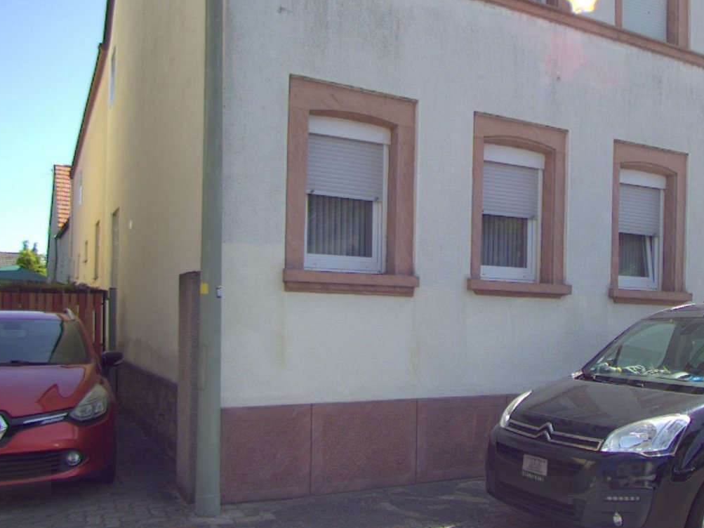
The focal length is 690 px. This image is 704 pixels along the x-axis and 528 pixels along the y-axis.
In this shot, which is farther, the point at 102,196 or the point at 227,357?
the point at 102,196

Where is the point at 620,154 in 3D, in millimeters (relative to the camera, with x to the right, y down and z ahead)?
(3061, -1205, 7780)

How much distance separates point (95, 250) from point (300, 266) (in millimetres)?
10028

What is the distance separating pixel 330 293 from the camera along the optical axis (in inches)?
240

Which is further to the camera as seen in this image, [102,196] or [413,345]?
[102,196]

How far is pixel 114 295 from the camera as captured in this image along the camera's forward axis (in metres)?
11.6

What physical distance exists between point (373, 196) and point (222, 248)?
1.64m

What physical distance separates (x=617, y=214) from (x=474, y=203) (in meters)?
2.24

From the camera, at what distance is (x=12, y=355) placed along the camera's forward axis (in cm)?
614

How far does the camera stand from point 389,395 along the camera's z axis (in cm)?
626

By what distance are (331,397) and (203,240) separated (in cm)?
174

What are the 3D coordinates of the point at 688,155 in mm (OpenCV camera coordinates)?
(4063, -1255, 8193)

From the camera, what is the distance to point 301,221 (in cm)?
645

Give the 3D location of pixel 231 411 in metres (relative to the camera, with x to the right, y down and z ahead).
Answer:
(-0.97, 1.16, 5.66)

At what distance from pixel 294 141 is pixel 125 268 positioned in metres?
5.47

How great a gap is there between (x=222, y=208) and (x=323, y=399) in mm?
1766

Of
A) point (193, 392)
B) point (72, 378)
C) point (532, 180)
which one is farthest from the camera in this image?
point (532, 180)

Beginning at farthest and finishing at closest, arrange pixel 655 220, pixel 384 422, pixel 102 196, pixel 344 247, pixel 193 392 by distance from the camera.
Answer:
pixel 102 196
pixel 655 220
pixel 344 247
pixel 384 422
pixel 193 392

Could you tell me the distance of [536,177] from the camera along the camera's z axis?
7446mm

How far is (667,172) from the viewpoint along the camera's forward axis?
26.7ft

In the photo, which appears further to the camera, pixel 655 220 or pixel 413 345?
pixel 655 220

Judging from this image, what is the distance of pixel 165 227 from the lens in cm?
759

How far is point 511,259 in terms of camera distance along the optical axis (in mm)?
7659
